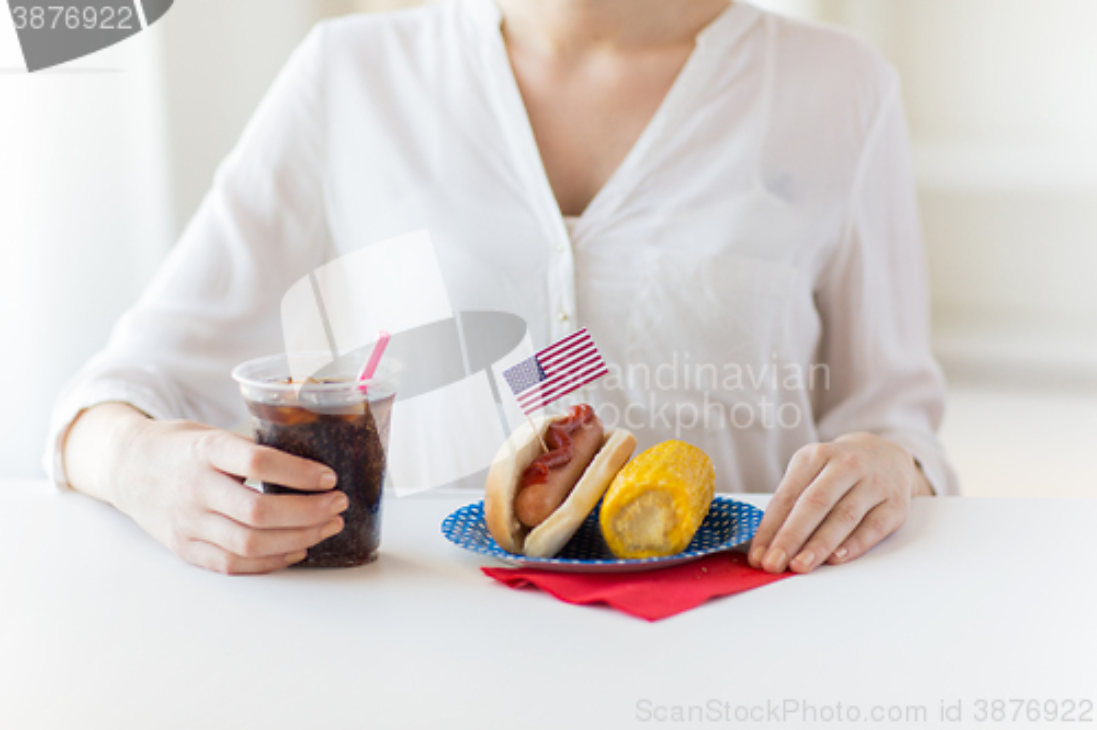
> gripper aperture needed for the plastic cup? Tell me briefly.
The plastic cup: about 3.9 in.
> Width of the sausage please. Tell me briefly.
About 1.2 in, judging by the image.
> What's the grasp width for the hot dog bun? Tell me briefly.
I'd say 3.2 in.
> Estimate the physical length of the plastic cup from the picture. Tell me briefly.
Maybe 5.8 in.
> What distance is there between the red napkin near (646, 584) and the plastic cup near (328, 437)? Tell me briefly.
My estimate is 9.3 in.
> The length of the blue paper plate is what? Tell me briefly.
It's about 8.7 in long.
> what length is the red napkin
Tell me briefly.
I make the red napkin about 8.0 in.
